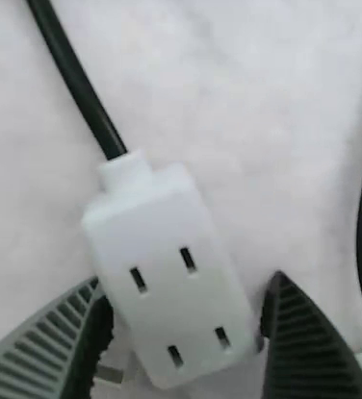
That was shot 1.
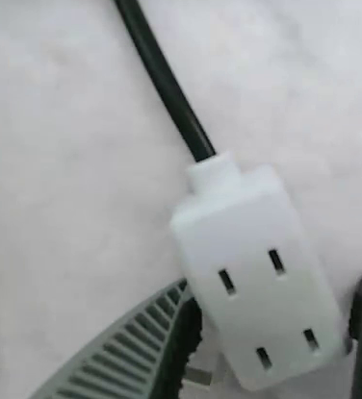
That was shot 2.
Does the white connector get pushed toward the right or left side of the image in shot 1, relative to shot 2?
Left
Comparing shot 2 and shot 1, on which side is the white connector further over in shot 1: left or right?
Left
